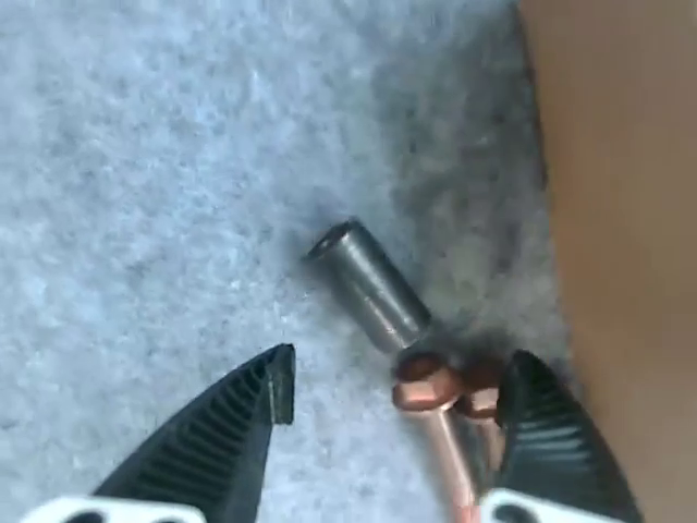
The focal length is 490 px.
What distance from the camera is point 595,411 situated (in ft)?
0.468

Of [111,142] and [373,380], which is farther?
[373,380]

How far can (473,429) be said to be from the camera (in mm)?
147

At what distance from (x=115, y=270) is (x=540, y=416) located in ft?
0.353

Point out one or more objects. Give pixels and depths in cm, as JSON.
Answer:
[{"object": "cardboard box", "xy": [621, 165], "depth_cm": 9.7}, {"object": "dark sleeve", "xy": [370, 280], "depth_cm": 12.6}]

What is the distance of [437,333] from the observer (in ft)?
0.470

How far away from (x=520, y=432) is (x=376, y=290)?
0.050 m

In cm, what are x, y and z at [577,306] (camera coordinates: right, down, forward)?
(6.0, 1.2, 13.5)

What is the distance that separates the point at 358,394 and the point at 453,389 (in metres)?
0.029

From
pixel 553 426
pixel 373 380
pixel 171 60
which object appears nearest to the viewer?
pixel 553 426

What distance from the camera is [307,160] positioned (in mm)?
128

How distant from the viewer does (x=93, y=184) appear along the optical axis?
0.123 metres

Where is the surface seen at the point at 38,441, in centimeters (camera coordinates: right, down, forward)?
(-9.0, 5.1, 13.8)

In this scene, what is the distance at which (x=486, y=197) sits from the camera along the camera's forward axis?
0.442ft

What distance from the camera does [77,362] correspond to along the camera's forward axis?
0.134 meters

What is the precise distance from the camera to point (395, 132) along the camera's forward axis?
128mm

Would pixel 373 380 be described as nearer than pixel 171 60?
No

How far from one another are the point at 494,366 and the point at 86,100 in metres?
0.128
